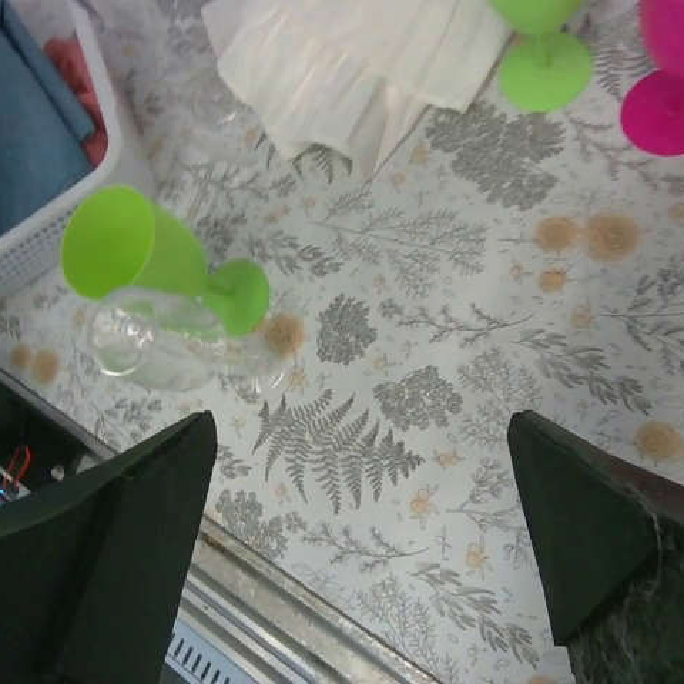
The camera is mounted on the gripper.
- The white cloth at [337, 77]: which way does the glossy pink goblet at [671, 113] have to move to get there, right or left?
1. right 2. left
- 2. left
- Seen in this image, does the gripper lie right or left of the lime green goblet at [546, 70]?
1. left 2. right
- 1. left
